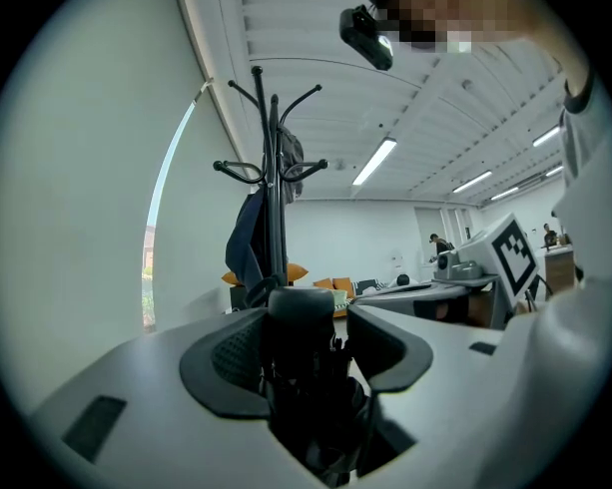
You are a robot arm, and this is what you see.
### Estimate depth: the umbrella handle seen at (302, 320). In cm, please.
8.1

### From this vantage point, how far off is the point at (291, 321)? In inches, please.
3.2

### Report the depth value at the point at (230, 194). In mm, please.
1425

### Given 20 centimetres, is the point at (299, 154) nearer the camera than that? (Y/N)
N

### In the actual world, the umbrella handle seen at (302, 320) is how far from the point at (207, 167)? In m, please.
1.295

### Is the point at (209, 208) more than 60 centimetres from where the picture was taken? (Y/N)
Y

